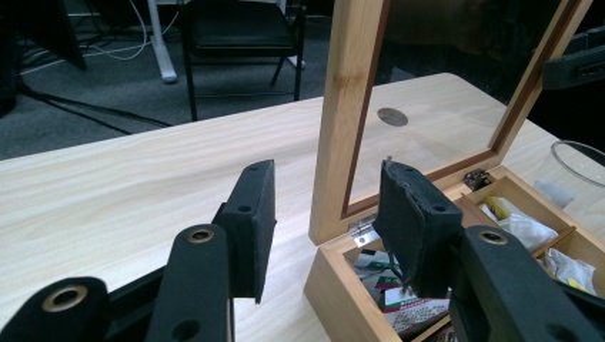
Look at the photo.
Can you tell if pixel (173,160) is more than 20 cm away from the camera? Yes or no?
Yes.
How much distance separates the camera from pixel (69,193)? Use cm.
Around 30.7 cm.
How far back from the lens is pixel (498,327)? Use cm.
Estimated at 5.3 cm.
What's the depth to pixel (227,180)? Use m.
Depth: 0.349 m.
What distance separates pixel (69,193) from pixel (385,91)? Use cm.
roughly 31.5 cm
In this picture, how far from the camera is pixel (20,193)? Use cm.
Around 29.9 cm.
